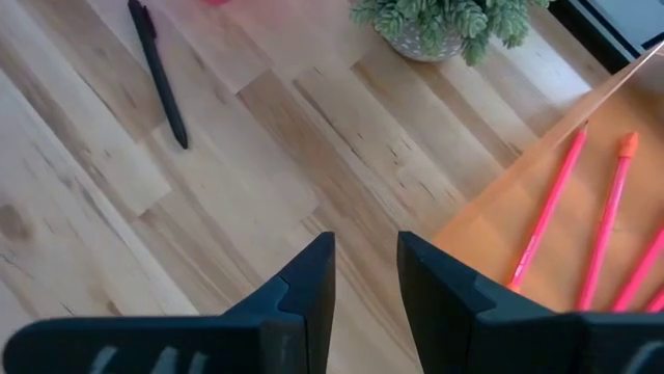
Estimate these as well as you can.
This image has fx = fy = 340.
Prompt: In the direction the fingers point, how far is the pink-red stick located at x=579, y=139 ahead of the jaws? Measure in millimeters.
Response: 194 millimeters

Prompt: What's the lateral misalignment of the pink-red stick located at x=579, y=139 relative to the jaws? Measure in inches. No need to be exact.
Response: right by 8 inches

